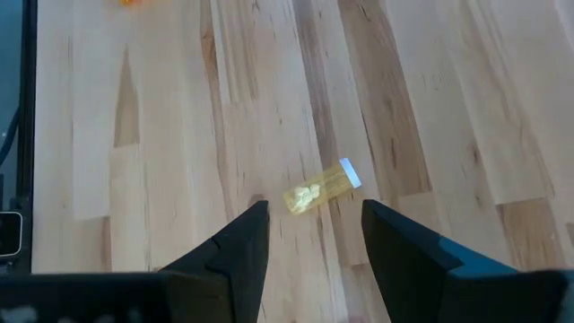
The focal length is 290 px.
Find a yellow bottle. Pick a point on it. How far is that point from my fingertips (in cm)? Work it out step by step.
Where the fingertips would meet: pixel (321, 211), depth ≈ 10.9 cm
Yellow bottle: pixel (320, 187), depth ≈ 25.4 cm
Forward = object depth - fingertip depth = 25.4 - 10.9 = 14.5 cm
Right of the fingertips ≈ 1.4 cm
Down from the fingertips ≈ 0.4 cm
Total distance = √(forward² + right² + down²) = √(14.5² + 1.4² + 0.4²) = 14.6 cm
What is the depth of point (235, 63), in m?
0.29
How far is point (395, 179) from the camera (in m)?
0.25
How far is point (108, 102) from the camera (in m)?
0.31
